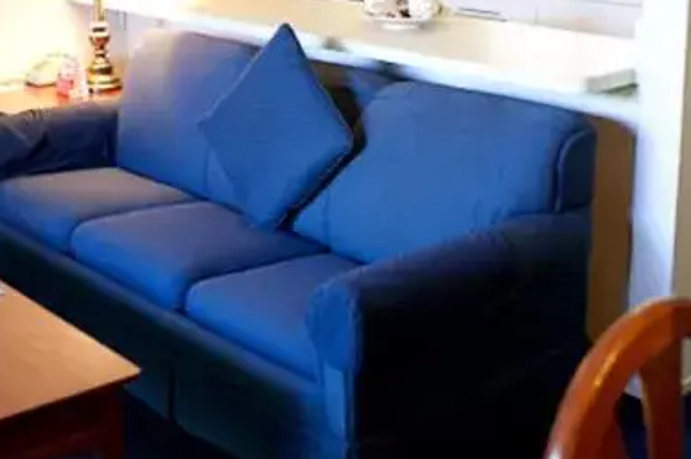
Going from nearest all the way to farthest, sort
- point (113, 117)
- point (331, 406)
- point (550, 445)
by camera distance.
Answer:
point (550, 445) → point (331, 406) → point (113, 117)

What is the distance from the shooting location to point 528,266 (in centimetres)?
290

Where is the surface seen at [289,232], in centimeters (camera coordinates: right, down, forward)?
(-15, 1, 353)

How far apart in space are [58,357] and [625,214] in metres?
1.54

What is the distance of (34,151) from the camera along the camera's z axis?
4.09 meters

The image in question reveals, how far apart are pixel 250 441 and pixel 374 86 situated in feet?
3.65

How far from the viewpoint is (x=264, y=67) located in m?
3.59

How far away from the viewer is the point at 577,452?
3.06 feet

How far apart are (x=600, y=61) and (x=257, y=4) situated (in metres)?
1.52

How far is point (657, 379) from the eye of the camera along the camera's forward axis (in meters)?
1.03

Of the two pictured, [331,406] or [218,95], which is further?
[218,95]

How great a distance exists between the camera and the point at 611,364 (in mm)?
973

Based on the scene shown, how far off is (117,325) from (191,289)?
1.12 feet

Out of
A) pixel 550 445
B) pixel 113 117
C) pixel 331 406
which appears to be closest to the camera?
pixel 550 445

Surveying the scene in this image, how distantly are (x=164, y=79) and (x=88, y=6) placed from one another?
3.41ft

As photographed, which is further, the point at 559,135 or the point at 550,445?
the point at 559,135

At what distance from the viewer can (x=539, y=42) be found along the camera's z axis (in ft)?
11.8

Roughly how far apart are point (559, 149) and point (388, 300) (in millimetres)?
654

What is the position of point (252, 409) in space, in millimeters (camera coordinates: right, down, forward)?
(-214, 416, 2949)

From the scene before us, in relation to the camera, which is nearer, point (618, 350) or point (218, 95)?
point (618, 350)

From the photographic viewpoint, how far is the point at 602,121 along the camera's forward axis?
3300 mm

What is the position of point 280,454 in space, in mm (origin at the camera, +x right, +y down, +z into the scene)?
(-145, 511, 2902)

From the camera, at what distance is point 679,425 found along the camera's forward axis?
1097 millimetres
